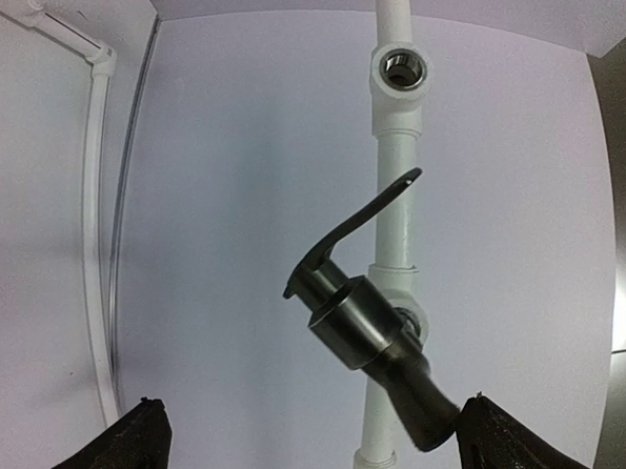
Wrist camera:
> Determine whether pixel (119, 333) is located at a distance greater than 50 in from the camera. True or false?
False.
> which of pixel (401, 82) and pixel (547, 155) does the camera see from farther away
pixel (547, 155)
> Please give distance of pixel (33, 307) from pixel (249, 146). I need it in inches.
16.0
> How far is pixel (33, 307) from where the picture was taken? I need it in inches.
13.0
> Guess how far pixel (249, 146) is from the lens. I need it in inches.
22.9
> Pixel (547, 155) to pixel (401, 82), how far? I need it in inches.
21.1
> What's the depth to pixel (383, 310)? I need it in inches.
5.0
